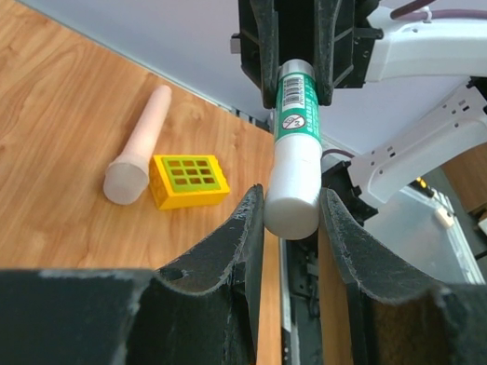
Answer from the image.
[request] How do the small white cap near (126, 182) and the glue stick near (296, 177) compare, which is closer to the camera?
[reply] the glue stick
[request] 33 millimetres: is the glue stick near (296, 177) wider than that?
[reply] no
